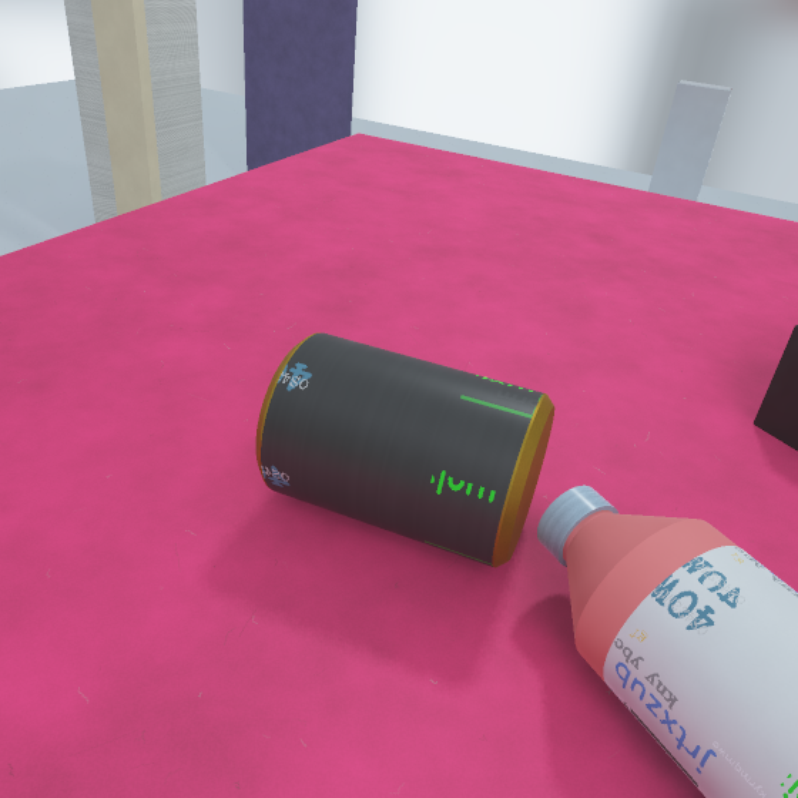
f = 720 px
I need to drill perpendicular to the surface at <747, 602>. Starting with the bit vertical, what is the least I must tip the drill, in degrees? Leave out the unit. 10
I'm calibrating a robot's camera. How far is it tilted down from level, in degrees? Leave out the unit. 32
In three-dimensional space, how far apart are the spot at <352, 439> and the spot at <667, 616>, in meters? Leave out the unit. 0.13
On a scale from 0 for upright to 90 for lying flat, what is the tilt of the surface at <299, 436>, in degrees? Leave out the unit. 22
